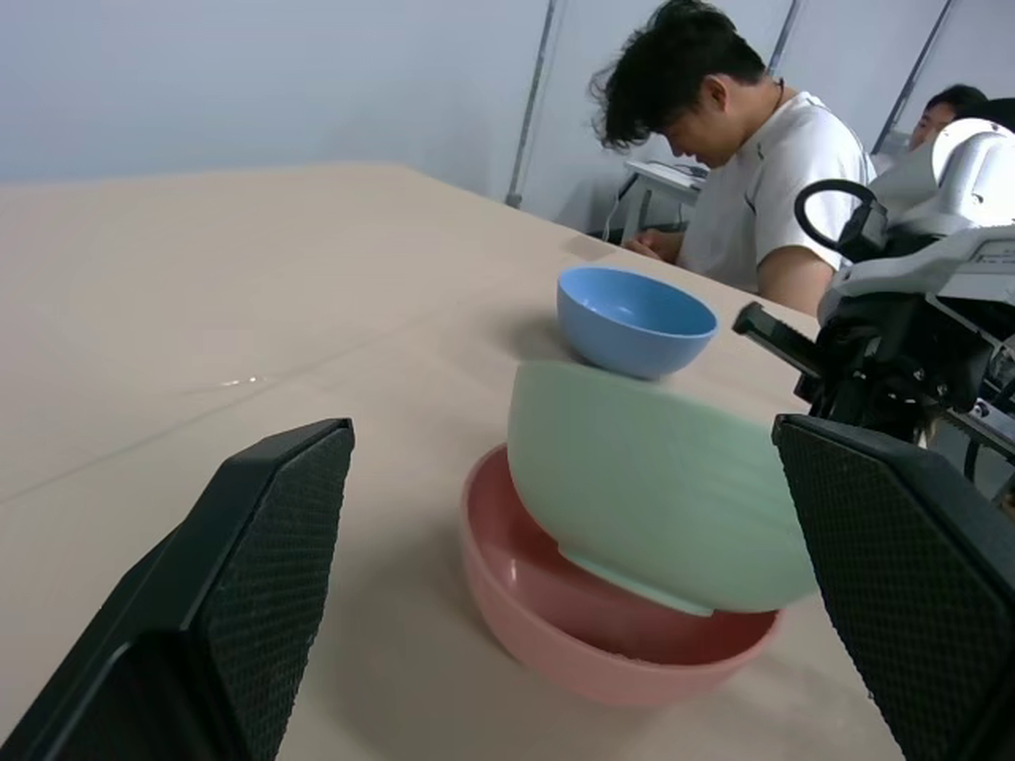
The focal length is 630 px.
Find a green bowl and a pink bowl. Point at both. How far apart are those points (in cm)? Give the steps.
Green bowl: pixel (657, 490), depth ≈ 19.4 cm
Pink bowl: pixel (509, 569), depth ≈ 27.2 cm
Offset across the image ≈ 6.6 cm
Depth offset = 27.2 - 19.4 = 7.8 cm
Total distance = √(offset across the image² + depth offset²) = √(6.6² + 7.8²) = 10.2 cm
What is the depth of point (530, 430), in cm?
22.0
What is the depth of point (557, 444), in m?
0.211
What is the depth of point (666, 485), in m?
0.192
